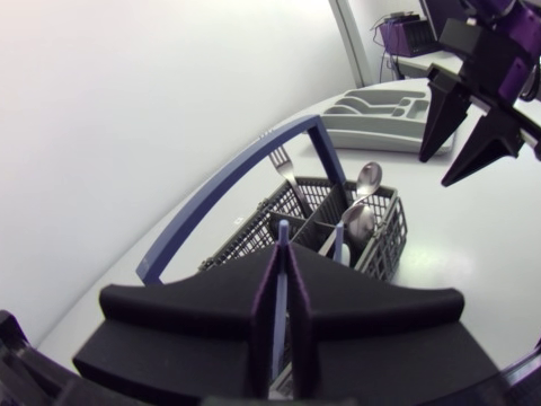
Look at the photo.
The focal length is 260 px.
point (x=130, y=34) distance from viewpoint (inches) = 20
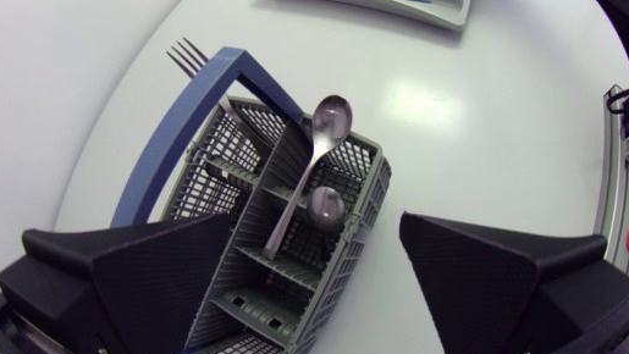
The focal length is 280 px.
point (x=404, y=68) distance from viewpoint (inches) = 13
